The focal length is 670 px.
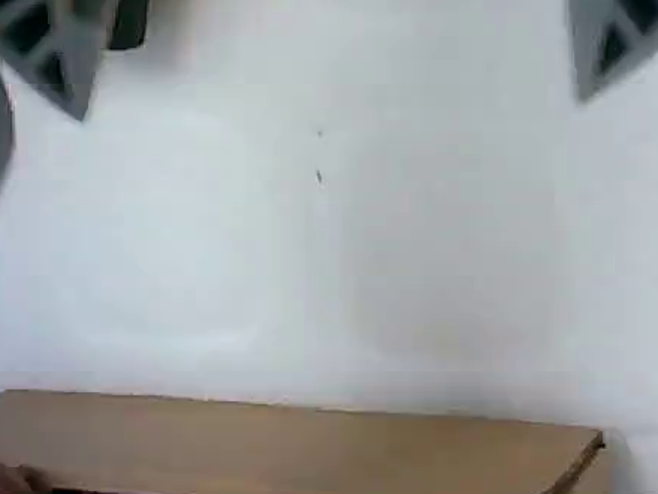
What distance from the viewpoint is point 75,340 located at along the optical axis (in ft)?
0.729

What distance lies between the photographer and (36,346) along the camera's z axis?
222mm

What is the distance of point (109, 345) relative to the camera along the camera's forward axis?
221 mm

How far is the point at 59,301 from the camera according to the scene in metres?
0.222

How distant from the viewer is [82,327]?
222 mm

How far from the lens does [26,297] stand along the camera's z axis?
8.75 inches

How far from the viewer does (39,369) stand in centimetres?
22.2
